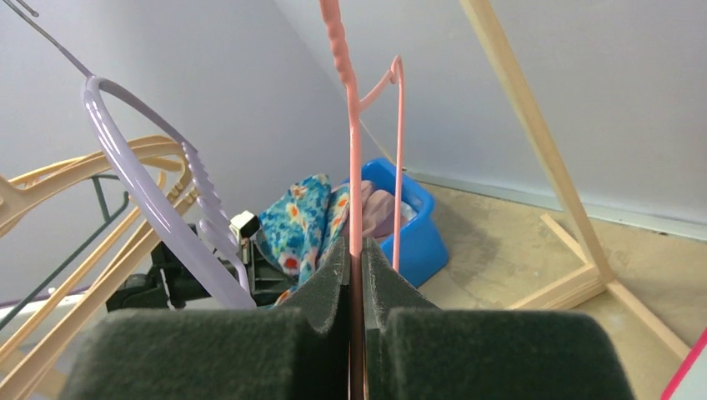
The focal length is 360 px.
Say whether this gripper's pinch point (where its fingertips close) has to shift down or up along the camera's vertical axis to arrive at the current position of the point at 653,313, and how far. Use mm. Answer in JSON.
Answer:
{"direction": "down", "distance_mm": 96}

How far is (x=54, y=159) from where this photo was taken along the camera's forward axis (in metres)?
0.69

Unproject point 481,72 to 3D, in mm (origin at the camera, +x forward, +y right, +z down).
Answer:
(493, 166, -182)

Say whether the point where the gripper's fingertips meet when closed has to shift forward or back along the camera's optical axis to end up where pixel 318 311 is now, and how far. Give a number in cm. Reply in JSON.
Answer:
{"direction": "back", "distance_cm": 7.4}

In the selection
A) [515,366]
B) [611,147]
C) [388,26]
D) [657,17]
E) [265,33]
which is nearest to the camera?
[515,366]

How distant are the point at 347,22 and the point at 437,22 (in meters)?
0.23

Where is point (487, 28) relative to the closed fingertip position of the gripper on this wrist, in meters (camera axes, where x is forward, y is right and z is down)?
(0.118, 0.096, -0.148)

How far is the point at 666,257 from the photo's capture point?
401 mm

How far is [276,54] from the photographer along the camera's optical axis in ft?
2.74

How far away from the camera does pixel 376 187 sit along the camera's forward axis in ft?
2.60

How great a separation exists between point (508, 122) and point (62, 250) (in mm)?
871

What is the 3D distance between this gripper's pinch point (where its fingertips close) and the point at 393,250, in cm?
35.8

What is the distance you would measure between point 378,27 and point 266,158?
418 millimetres

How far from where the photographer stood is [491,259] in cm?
55.3

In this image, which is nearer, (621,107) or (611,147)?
(621,107)

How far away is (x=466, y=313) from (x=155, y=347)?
0.094 ft

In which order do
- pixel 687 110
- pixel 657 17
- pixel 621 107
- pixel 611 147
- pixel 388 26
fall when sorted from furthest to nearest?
pixel 388 26 → pixel 611 147 → pixel 621 107 → pixel 687 110 → pixel 657 17

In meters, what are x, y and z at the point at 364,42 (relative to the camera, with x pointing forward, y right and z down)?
(0.656, 0.008, -0.298)

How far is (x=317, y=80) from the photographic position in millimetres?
889

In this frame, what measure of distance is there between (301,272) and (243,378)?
1.818 feet

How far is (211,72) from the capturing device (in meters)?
0.79

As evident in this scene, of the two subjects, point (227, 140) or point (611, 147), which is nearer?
point (611, 147)

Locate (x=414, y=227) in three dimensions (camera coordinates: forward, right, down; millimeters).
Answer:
(530, 79, 32)

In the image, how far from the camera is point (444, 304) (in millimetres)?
547

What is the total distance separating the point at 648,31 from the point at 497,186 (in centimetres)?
39.5

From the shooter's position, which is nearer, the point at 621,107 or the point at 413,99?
the point at 621,107

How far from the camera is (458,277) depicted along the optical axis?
0.57 meters
